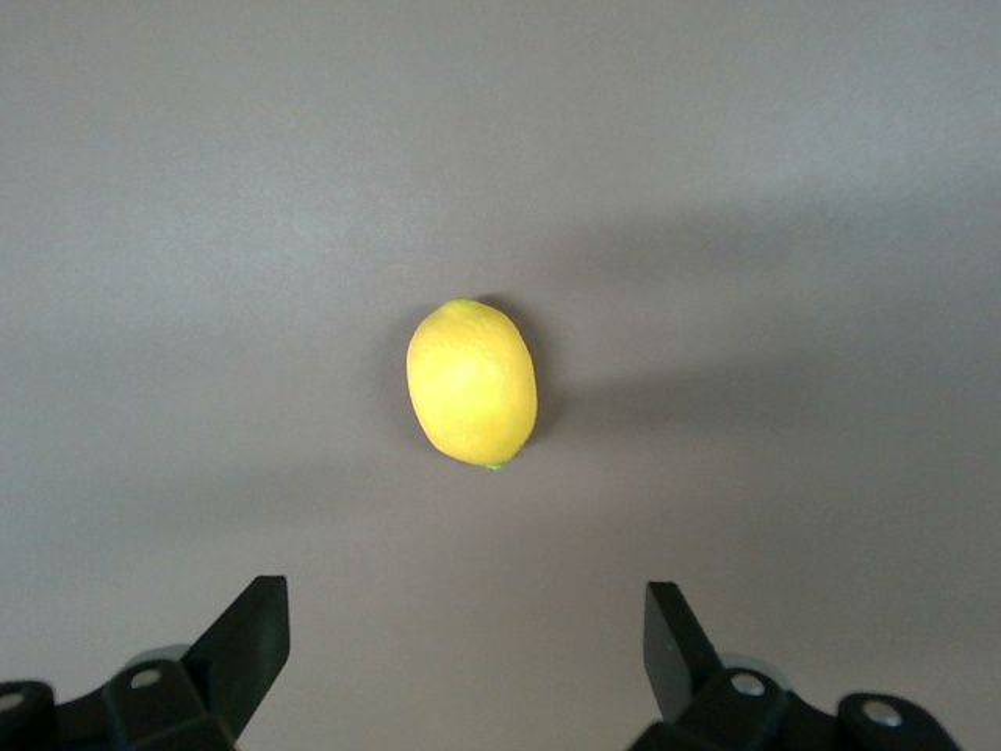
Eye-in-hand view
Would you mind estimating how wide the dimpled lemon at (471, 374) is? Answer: Just about 61 millimeters.
